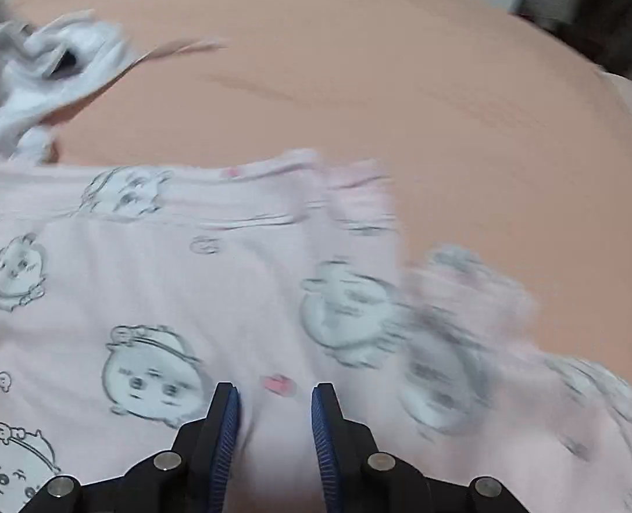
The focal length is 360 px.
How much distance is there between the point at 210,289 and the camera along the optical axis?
0.477 ft

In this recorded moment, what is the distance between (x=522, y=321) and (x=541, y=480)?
0.078 metres

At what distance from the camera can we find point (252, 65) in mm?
275

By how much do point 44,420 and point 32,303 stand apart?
0.056 meters

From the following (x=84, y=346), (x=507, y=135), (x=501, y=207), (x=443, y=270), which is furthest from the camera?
(x=507, y=135)

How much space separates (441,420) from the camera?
124 mm

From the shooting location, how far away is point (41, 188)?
167mm

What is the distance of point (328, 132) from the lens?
0.737 ft

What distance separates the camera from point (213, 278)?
14.9 centimetres

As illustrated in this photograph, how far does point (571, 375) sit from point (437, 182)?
13.4 cm

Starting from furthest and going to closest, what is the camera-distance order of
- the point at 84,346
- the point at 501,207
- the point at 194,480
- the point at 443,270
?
the point at 501,207
the point at 443,270
the point at 84,346
the point at 194,480

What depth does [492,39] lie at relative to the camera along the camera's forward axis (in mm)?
471

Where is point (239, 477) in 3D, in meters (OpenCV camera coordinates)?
(-0.025, 0.075, 0.104)

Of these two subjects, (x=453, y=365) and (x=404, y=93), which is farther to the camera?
(x=404, y=93)

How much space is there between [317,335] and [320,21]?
390 millimetres

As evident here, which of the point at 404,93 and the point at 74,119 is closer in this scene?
the point at 74,119

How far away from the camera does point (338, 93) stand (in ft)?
0.846

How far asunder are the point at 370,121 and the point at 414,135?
3.2 cm

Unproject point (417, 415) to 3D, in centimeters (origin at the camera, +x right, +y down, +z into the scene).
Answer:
(4.0, 5.9, 12.5)

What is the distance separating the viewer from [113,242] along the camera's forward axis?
0.152 meters

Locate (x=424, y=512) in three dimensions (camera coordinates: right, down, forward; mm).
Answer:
(25, 52, 59)

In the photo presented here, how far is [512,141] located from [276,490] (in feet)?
0.993
